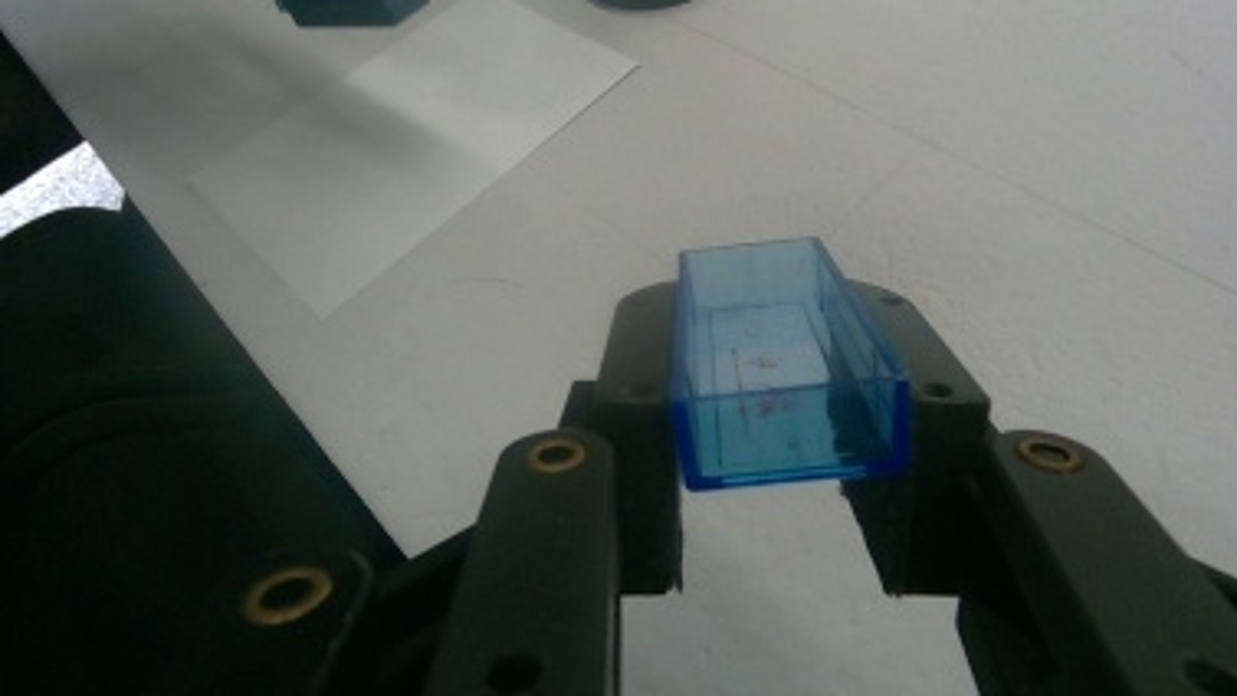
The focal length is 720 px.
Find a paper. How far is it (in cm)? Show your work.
Pixel: (346, 182)
Endpoints: (258, 248), (542, 20)
Apparent size = √((542 - 258)² + (248 - 20)²) = 364 px
Real size ≈ 14.4 cm
Distance = focal length × real size / apparent size = 720 × 14.4 / 364 = 28.5 cm
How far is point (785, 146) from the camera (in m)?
0.245
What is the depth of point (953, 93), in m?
0.249
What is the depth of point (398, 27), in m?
0.313
